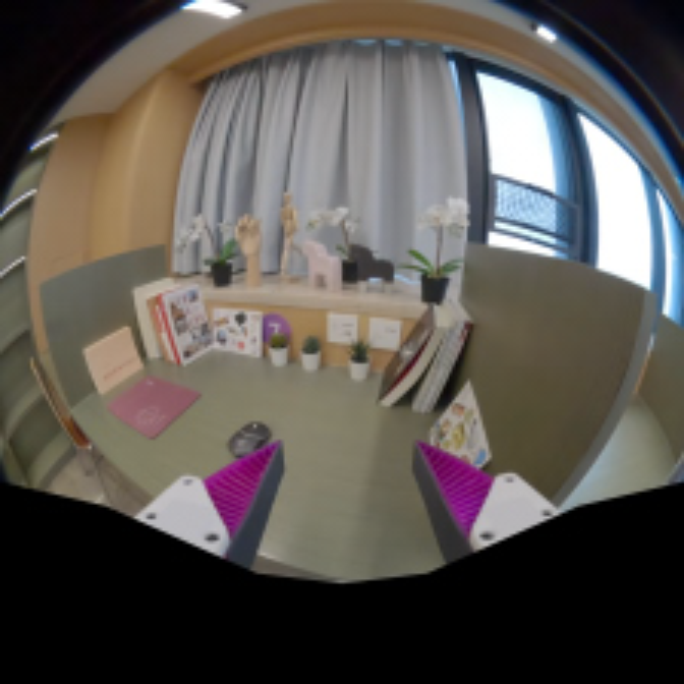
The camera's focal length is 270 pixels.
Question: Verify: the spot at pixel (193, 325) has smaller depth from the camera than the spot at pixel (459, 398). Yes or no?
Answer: no

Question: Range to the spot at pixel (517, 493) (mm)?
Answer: about 74 mm

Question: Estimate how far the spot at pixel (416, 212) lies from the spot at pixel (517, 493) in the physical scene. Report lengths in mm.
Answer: about 1027 mm

